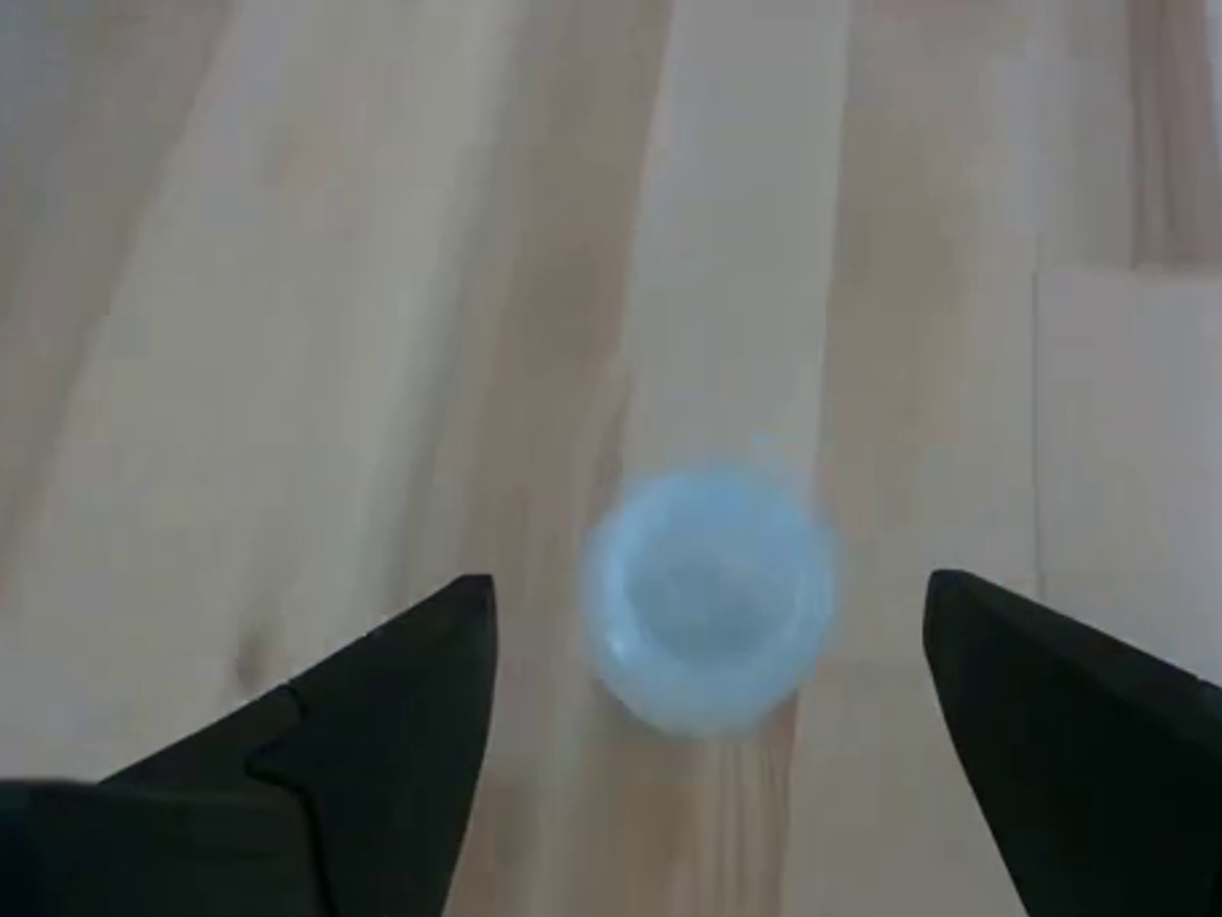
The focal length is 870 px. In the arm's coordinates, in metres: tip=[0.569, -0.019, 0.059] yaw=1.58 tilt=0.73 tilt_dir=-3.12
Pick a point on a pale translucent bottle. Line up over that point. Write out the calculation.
Pale translucent bottle: at (701, 597)
Spot straight below the gripper: (690, 677)
Error right in the picture ~ 0.002 m
Error up in the picture ~ 0.015 m
Picture right, in the arm's axes = (cos(yaw), sin(yaw)) = (cos(1.58), sin(1.58)) = (-0.009, 1.000)
Picture up, in the arm's axes = (-sin(yaw), cos(yaw)) = (-1.000, -0.009)
Move = error right * picture right + error up * picture up = 0.002 * (-0.009, 1.000) + 0.015 * (-1.000, -0.009) = (-0.015, 0.002) m
Target = tip + move = (0.569, -0.019) + (-0.015, 0.002) = (0.554, -0.017) m
Length of the move = sqrt((-0.015)**2 + 0.002**2) = 0.015 m
Lined up already (within 0.02 m)? 0.015 < 0.02, so yes
